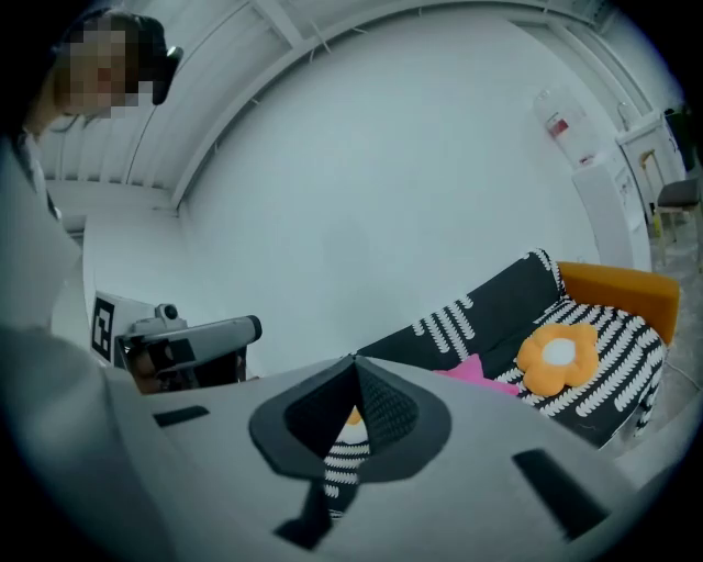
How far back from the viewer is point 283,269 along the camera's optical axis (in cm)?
102.6

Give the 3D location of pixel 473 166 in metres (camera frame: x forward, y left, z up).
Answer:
(0.635, -0.612, 0.568)

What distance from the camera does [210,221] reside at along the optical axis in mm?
1228

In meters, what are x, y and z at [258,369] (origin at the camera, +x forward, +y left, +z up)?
(1.269, 0.849, -0.822)

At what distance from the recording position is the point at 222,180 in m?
1.134

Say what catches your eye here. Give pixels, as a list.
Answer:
- pink star pillow [473,372]
- orange flower pillow [557,353]

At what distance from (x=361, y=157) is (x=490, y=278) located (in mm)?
922

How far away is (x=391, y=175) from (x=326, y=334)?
3.217ft

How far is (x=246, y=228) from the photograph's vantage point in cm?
108.6

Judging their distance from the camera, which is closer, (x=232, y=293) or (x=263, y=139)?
(x=263, y=139)

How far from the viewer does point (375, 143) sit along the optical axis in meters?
0.759

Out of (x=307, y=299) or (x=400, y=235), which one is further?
(x=307, y=299)

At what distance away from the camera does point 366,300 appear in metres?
0.894

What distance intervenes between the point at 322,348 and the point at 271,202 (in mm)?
1025

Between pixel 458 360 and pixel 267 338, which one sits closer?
pixel 458 360

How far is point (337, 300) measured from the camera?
942 millimetres

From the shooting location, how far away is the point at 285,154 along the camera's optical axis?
0.921 meters

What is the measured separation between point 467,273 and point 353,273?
1.925 feet
